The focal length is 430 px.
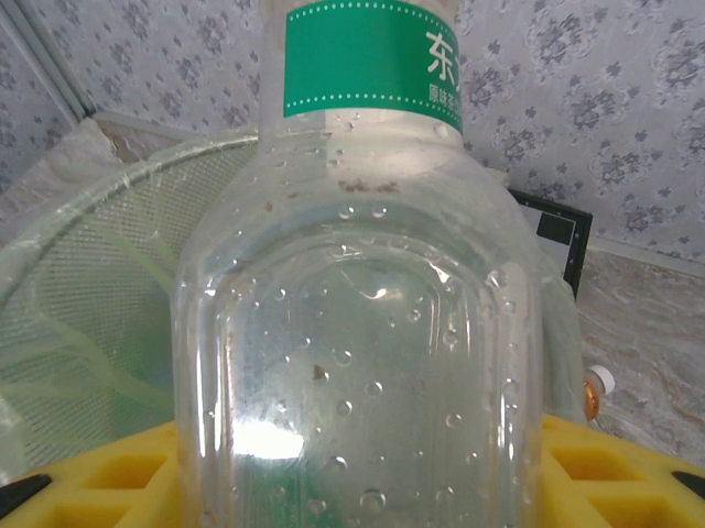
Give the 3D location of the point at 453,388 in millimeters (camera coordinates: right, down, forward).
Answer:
(15, 18, 63)

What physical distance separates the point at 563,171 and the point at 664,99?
125 millimetres

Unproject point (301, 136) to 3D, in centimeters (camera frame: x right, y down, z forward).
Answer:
(-1.0, -2.3, 7.8)

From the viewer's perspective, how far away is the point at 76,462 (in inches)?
2.66

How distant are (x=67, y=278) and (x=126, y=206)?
0.050 m

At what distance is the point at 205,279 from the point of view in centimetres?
6.6

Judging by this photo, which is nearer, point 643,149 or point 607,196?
point 643,149

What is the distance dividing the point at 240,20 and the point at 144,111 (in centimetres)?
29.5

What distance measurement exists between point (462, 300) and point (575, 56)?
0.454 m

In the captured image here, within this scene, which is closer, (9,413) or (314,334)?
(314,334)

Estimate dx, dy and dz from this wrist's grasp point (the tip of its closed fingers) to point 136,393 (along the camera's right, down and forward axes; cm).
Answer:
(-15.0, 5.3, 19.8)

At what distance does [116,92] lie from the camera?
0.700 m

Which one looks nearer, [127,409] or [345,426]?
[345,426]

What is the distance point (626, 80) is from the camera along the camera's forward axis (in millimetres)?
417

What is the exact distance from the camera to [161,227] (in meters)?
0.268

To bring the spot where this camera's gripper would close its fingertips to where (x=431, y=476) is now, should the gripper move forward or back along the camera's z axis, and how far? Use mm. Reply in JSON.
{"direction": "back", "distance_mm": 33}

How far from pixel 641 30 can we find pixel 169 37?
0.549 meters

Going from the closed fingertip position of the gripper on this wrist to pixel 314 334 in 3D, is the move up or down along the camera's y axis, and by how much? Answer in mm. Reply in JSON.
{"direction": "up", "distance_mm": 25}

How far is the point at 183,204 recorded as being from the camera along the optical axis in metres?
0.268

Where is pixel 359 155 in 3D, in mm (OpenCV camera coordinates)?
(1, -18, 73)

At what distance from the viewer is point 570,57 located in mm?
419

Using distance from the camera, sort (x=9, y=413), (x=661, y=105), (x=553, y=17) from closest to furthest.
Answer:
(x=9, y=413)
(x=553, y=17)
(x=661, y=105)

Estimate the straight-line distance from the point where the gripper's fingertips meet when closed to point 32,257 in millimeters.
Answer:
205

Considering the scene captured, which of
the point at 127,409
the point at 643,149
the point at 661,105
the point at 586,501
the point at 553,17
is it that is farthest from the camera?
the point at 643,149

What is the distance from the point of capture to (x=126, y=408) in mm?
281

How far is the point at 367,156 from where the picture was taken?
73 mm

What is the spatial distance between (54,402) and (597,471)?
240 mm
